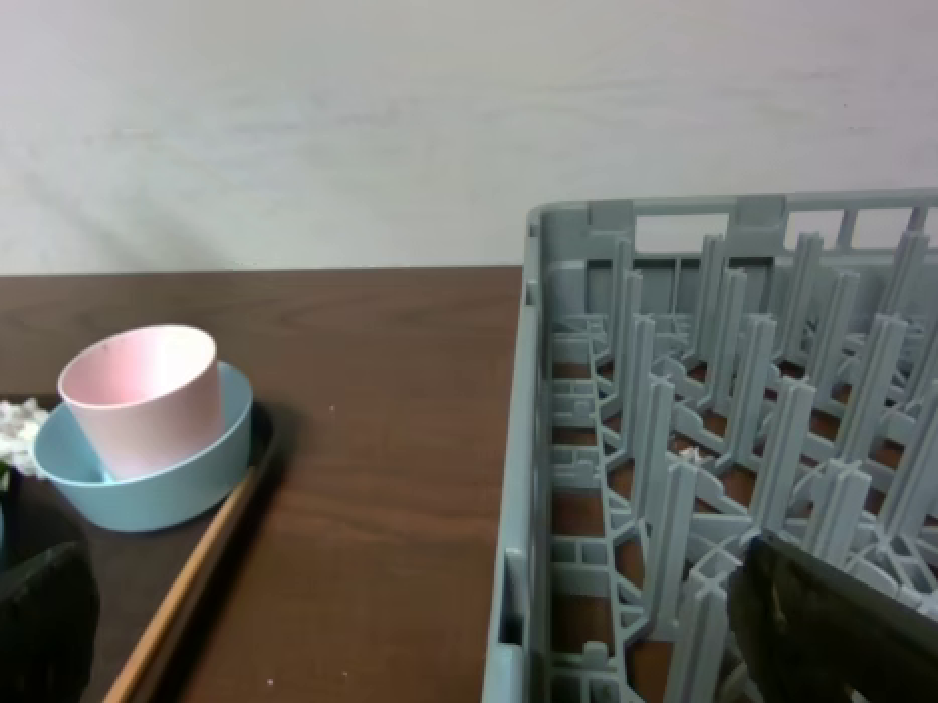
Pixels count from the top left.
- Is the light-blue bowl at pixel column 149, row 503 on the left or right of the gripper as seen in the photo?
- left
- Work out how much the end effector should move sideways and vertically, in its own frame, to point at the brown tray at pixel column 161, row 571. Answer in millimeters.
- left 120mm, down 157mm
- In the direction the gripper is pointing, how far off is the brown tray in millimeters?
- approximately 175mm
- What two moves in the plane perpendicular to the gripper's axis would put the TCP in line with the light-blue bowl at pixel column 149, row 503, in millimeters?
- left 127mm, down 127mm
